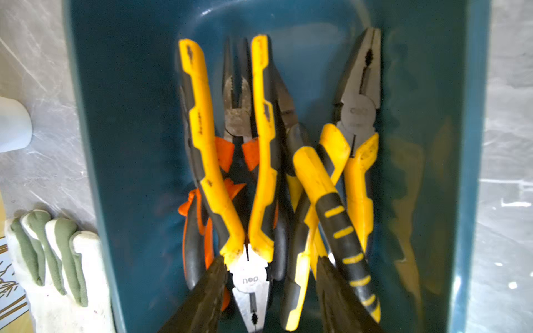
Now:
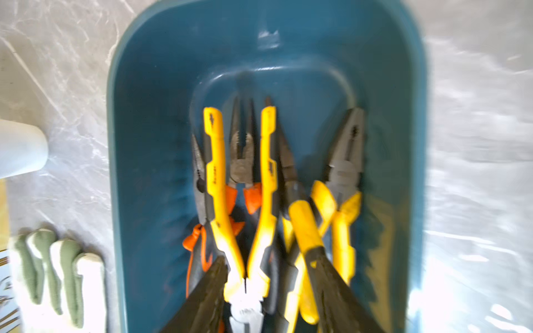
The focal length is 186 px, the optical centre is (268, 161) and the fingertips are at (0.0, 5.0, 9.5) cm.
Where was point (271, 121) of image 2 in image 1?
[262, 53]
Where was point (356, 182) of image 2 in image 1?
[373, 121]
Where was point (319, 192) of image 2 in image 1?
[328, 136]
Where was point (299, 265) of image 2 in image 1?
[310, 221]
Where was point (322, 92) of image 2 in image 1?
[328, 19]
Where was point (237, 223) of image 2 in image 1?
[237, 184]
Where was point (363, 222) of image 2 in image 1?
[382, 168]
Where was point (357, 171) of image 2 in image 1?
[375, 107]
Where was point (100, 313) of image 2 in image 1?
[102, 292]
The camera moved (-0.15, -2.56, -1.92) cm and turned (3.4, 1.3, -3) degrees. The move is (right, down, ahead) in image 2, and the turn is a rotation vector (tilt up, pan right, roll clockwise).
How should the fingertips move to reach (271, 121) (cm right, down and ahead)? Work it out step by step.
In image 1: (262, 53)
Lens distortion: small
With the camera's turn undone = (262, 53) rotated by (-3.4, -1.3, 3) degrees = (263, 67)
Shift in y = 67 - 121 = -54 px
Pixels from centre = 67 - 161 = -94 px
Depth = (focal length * move down - pixels from centre * move ahead) / shift = (186 * (-2.56) - (-94) * (-1.92)) / (-54) = (-476.16 - 180.48) / (-54) = -656.64 / (-54) = 12.2 cm
Right of the camera ~ 0.2 cm
Down from the camera ~ -2.4 cm
Offset = (right, down, depth) - fingertips = (0.2, -2.4, 12.2) - (0.0, 5.0, 9.5) = (0.2, -7.4, 2.7) cm
If I closed now, would that point be between the fingertips? no
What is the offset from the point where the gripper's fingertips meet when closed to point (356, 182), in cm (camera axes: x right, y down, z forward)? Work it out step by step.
In image 1: (373, 121)
Lens distortion: small, but non-square pixels can throw off triangulation
Depth by eye ~ 12.9 cm
Right of the camera = (x - centre x) * depth / focal length = (356 - 268) * 12.9 / 186 = 6.1 cm
Down from the camera = (y - centre y) * depth / focal length = (182 - 161) * 12.9 / 186 = 1.5 cm
Offset = (right, down, depth) - fingertips = (6.1, 1.5, 12.9) - (0.0, 5.0, 9.5) = (6.1, -3.5, 3.4) cm
If I closed now, would that point be between the fingertips? no
